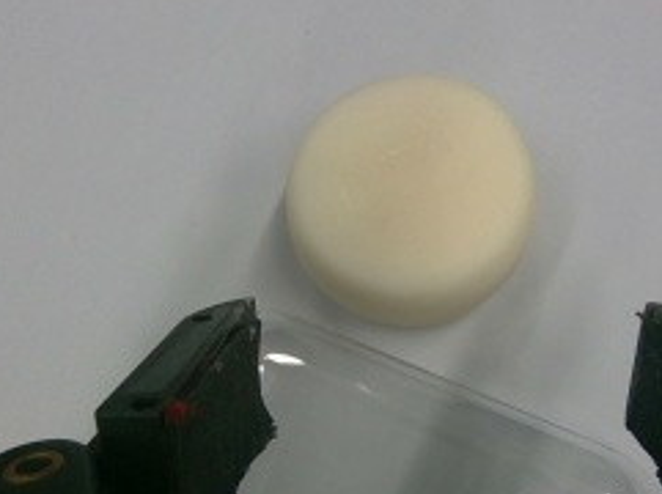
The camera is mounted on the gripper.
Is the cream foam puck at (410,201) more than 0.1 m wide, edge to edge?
no
